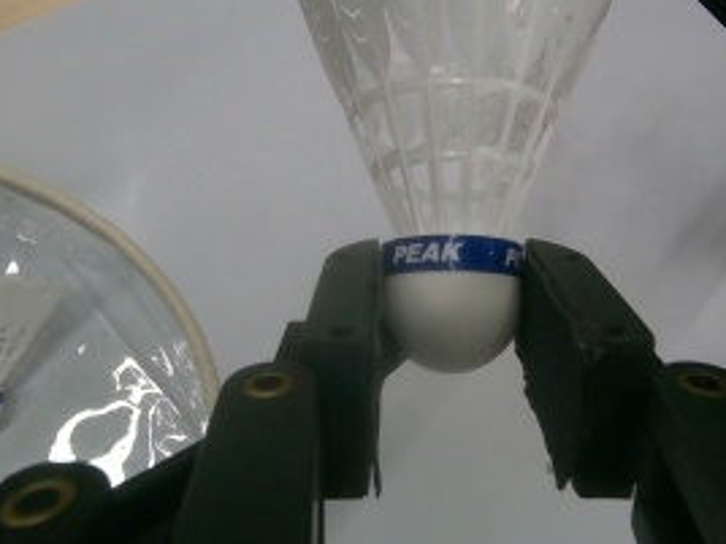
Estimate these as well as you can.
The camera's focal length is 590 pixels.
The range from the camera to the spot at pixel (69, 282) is 13 inches.
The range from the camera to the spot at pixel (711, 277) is 17 inches.
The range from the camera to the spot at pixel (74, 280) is 13 inches.
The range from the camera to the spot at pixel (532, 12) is 3 inches.
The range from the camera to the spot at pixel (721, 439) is 2 inches.
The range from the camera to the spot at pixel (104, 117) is 14 inches.
